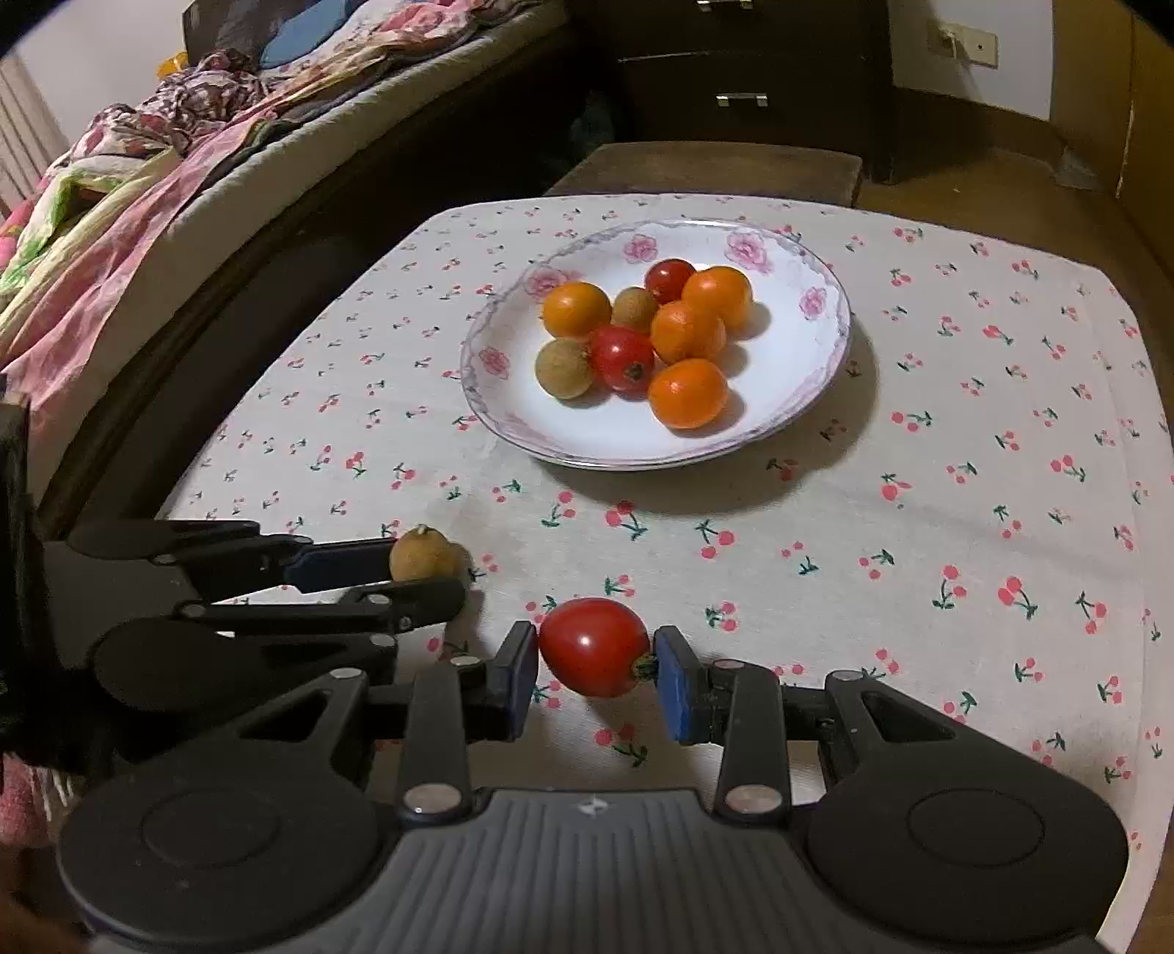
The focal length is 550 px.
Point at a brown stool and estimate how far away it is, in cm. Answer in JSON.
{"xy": [705, 169], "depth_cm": 41.9}
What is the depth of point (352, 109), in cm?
42.1
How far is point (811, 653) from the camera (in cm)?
17.7
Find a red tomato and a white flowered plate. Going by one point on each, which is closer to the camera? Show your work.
Red tomato: at (595, 646), depth ≈ 13.4 cm
White flowered plate: at (822, 353), depth ≈ 21.4 cm
Comparison: 13.4 < 21.4
Answer: red tomato
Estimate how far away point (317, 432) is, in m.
0.314
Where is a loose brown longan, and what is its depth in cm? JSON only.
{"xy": [430, 556], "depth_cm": 21.6}
